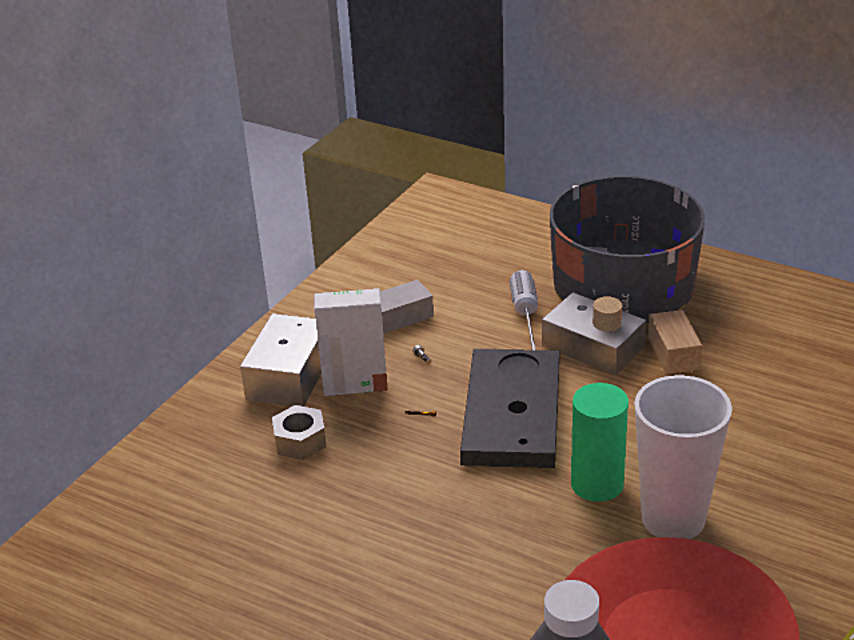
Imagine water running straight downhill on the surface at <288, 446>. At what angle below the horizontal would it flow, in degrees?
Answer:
89
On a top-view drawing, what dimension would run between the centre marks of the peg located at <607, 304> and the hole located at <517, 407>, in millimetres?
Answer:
122
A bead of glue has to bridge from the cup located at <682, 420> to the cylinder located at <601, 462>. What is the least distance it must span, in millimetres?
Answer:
16
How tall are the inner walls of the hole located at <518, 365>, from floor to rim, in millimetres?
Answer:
4
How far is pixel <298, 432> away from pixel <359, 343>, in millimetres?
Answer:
91
